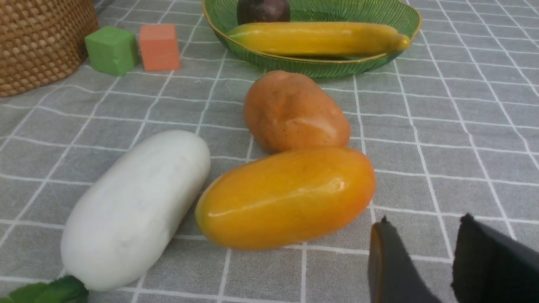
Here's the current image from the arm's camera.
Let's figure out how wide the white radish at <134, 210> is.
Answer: 5.5 cm
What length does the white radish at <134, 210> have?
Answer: 11.4 cm
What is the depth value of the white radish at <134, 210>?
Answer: 21.2 cm
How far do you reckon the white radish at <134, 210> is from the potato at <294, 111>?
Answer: 12.6 cm
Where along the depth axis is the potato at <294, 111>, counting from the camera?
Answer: 27.4 cm
